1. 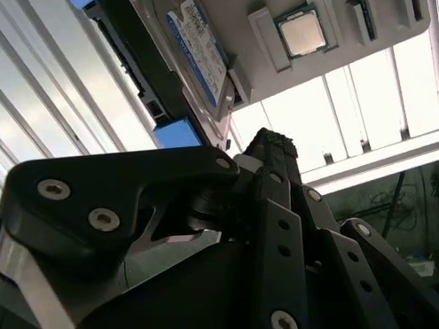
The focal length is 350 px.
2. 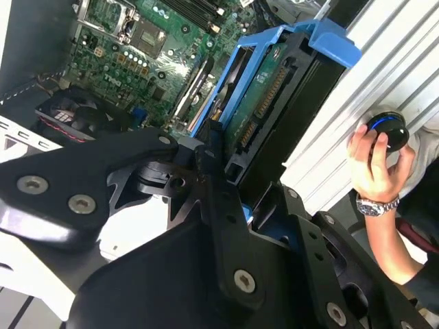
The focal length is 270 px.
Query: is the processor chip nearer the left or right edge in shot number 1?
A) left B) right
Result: B) right
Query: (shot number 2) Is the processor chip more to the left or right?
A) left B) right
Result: A) left
